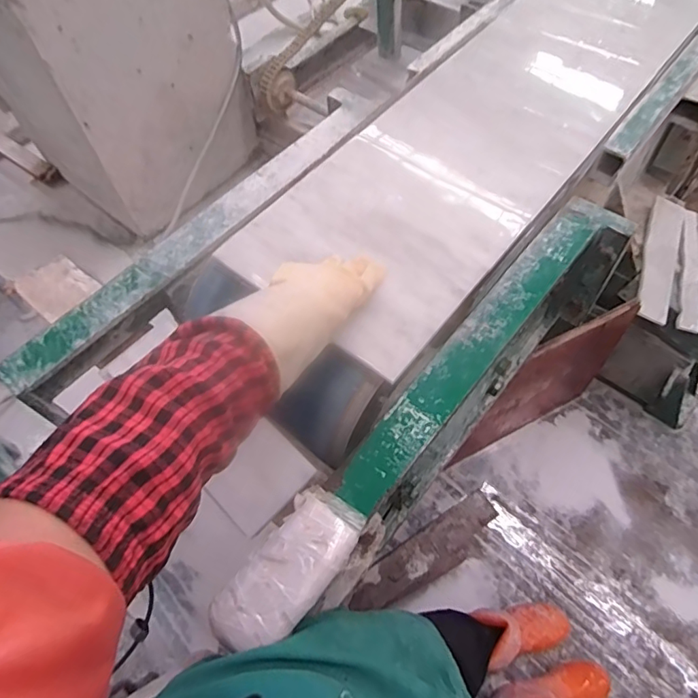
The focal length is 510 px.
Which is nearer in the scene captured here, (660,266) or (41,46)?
(660,266)

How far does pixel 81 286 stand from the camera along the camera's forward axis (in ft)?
2.651

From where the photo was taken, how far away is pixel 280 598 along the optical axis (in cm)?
48.6

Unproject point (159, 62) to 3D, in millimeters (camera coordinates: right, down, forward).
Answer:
(-525, -795, 1400)

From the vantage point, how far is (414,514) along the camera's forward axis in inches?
48.06

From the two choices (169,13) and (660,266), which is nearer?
(660,266)

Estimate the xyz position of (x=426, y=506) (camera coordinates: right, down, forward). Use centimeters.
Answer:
(18.6, 37.7, 121.7)

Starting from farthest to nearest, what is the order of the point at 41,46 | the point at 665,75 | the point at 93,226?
1. the point at 93,226
2. the point at 41,46
3. the point at 665,75

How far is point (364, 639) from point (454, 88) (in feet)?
2.643

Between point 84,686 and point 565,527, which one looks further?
point 565,527

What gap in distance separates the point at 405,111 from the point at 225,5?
99.7 centimetres

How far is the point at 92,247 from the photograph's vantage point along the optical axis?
5.428 feet

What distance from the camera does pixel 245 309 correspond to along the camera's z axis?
1.410 feet

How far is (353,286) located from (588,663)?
3.164 feet

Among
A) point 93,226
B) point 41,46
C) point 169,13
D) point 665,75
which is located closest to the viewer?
point 665,75

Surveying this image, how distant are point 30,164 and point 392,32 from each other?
53.01 inches

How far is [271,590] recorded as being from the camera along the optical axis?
1.612 feet

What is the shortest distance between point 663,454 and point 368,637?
1.012m

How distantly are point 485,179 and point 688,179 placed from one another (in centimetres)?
70.7

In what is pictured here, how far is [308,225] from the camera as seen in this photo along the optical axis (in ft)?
2.270

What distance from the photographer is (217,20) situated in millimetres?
1435

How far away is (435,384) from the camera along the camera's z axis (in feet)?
1.955

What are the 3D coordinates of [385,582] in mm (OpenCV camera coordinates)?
(73, 463, 1012)
